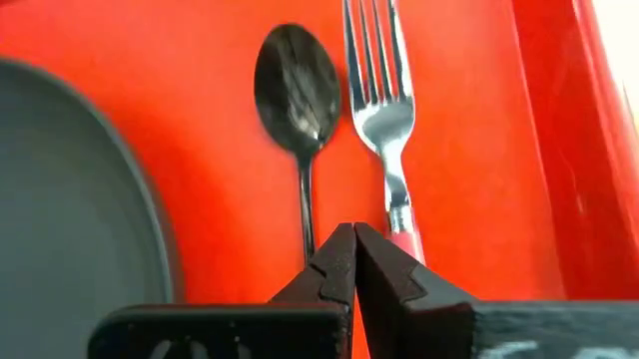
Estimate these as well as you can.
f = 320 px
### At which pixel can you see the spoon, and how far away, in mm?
(298, 90), 145 millimeters

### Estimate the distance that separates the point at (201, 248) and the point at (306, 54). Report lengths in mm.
103 millimeters

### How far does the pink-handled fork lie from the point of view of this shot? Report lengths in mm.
140 millimeters

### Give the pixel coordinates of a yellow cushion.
not found

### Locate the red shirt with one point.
can't see any red shirt

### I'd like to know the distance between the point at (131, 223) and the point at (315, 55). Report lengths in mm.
121 millimeters

